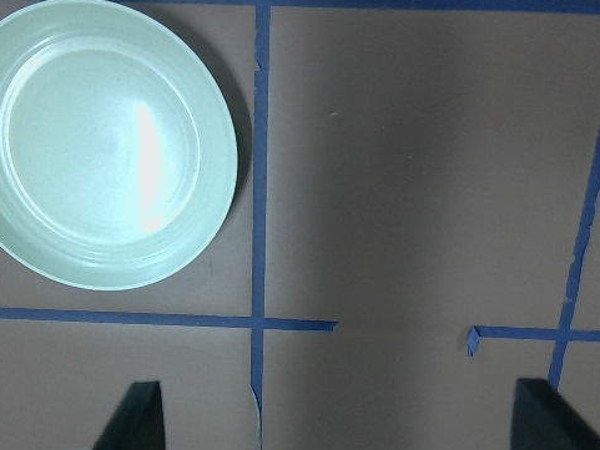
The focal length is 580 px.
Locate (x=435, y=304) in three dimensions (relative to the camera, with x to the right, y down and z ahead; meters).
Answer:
(0.104, 0.061, 0.446)

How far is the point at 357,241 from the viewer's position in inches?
17.05

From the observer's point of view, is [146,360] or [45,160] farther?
[146,360]

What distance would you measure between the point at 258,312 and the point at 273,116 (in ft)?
0.493

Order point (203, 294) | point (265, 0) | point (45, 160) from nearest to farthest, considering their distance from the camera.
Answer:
point (265, 0) → point (45, 160) → point (203, 294)

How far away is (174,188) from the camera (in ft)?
1.367

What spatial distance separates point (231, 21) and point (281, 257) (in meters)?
0.168

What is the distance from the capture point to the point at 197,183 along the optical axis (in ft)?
1.353

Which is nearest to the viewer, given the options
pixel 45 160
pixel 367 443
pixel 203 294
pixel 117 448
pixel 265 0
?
pixel 117 448

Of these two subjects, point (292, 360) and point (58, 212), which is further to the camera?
point (292, 360)

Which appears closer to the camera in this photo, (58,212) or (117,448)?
(117,448)

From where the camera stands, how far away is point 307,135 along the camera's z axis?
0.412 metres

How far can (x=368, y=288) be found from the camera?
44.4 centimetres

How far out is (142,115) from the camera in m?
0.403

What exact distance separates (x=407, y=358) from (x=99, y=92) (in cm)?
30.2

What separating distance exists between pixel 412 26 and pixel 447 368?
258mm

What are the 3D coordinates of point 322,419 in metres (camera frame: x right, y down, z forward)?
(0.019, 0.162, 0.479)

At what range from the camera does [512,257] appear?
434 mm

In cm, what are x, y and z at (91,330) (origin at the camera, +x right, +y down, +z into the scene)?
(-16.6, 8.5, 46.0)

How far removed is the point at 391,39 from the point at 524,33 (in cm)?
8.7

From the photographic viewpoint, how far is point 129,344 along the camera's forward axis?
0.463 metres

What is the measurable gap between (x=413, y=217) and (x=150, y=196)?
191 mm

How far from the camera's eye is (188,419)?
1.583 ft
